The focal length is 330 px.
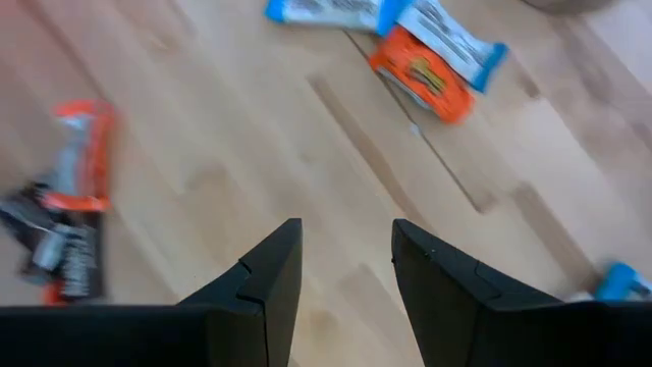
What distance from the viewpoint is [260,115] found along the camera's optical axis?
248 mm

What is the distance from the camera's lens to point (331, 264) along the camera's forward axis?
0.246m

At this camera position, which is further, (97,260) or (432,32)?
(97,260)

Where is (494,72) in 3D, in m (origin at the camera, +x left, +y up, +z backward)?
(-0.123, 0.078, -0.238)

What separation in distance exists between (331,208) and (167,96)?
151 mm

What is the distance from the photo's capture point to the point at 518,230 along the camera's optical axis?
238 mm

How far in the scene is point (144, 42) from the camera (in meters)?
0.252

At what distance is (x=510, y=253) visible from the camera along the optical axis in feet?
0.784

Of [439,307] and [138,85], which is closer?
[439,307]

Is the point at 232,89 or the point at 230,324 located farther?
the point at 232,89

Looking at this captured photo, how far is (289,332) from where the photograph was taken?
8.6cm

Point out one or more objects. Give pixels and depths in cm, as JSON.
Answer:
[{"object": "orange candy", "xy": [423, 72], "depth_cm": 22.4}]

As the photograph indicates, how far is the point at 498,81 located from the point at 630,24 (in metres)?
0.097

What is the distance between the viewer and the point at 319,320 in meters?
0.248

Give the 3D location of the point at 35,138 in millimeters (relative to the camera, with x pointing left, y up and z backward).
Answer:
(227, 34, -258)

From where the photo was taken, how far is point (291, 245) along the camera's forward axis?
0.085 m

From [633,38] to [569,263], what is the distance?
0.165 m

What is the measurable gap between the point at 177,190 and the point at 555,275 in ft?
0.939
